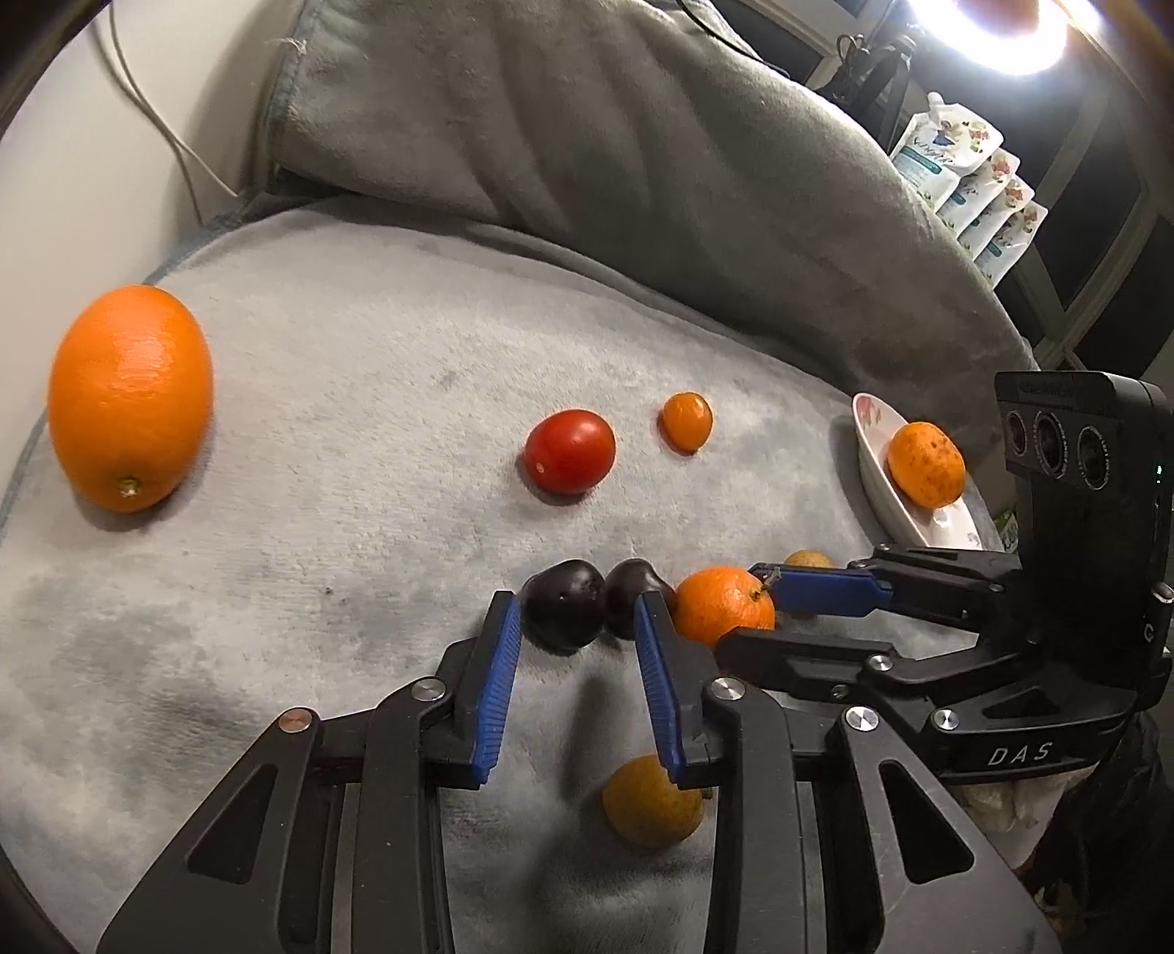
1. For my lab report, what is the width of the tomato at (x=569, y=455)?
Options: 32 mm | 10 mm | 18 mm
32 mm
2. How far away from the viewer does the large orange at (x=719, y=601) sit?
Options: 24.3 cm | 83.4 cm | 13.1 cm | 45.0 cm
13.1 cm
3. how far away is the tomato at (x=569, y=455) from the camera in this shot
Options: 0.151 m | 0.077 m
0.151 m
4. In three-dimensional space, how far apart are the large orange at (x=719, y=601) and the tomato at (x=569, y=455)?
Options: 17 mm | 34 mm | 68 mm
68 mm
